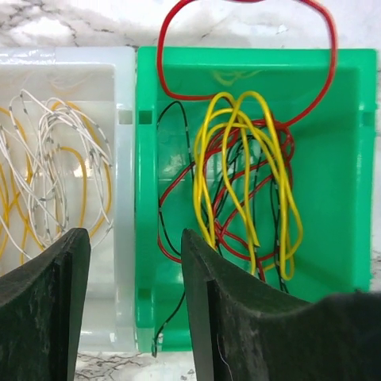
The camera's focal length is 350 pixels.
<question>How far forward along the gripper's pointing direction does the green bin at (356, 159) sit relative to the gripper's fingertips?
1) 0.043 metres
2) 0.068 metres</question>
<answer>1</answer>
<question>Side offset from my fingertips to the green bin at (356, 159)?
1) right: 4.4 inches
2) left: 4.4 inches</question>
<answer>1</answer>
